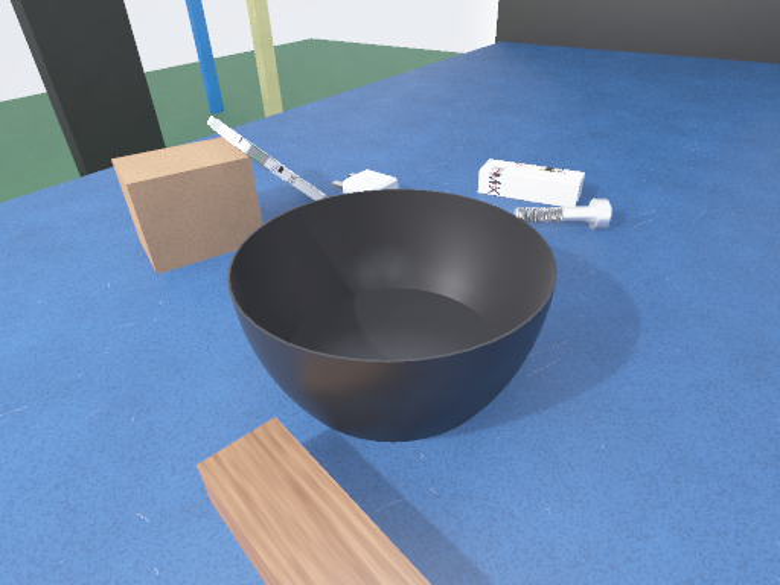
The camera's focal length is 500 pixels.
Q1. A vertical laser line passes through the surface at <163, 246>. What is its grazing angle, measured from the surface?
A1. 0 degrees

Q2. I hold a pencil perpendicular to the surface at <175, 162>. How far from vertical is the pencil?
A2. 0 degrees

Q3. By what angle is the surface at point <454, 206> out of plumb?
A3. 3 degrees

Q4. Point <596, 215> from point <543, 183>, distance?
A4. 58 millimetres

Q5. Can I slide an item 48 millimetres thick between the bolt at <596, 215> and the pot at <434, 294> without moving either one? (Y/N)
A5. Y

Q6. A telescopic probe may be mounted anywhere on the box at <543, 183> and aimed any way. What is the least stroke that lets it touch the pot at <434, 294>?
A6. 153 millimetres

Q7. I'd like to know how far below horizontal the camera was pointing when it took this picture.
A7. 35 degrees

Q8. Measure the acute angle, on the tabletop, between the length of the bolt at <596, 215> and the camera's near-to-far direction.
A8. 88 degrees

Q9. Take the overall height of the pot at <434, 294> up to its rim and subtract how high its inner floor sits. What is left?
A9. 59 millimetres

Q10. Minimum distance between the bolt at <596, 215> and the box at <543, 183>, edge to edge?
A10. 21 millimetres

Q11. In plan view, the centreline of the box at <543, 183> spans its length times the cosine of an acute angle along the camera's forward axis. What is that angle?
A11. 62 degrees

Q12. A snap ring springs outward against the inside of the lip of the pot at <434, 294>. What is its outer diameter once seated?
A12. 145 millimetres

